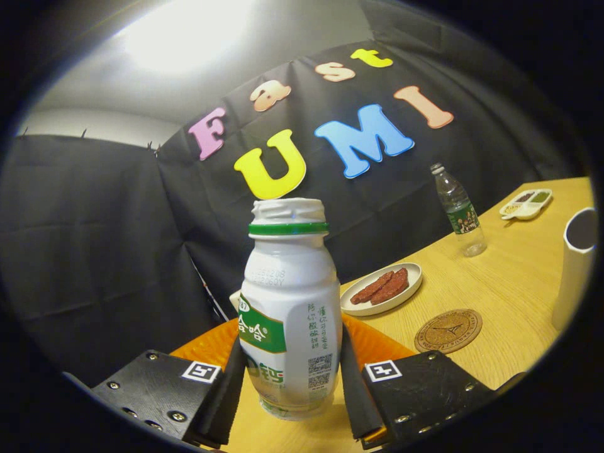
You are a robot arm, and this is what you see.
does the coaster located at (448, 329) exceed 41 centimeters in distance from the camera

no

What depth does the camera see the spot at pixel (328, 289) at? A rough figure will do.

9 centimeters

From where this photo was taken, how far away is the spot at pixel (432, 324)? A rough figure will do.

19 centimeters

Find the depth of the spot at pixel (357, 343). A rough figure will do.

9 centimeters

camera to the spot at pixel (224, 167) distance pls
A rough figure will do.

95 centimeters

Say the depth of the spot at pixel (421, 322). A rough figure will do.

21 centimeters

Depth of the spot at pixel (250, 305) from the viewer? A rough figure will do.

9 centimeters

